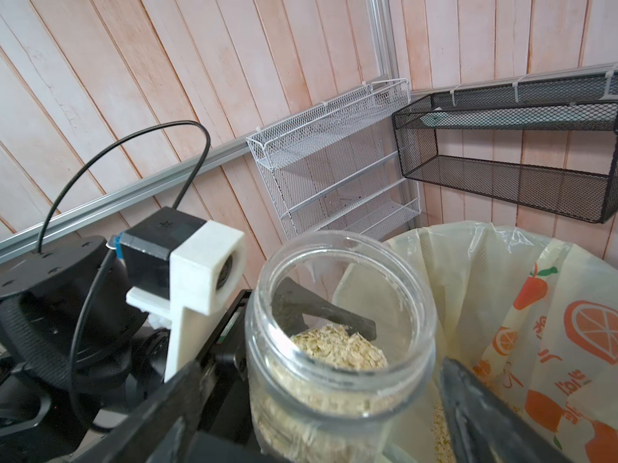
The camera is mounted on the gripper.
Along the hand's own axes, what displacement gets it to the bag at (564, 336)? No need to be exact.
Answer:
right by 238 mm, down by 117 mm and forward by 125 mm
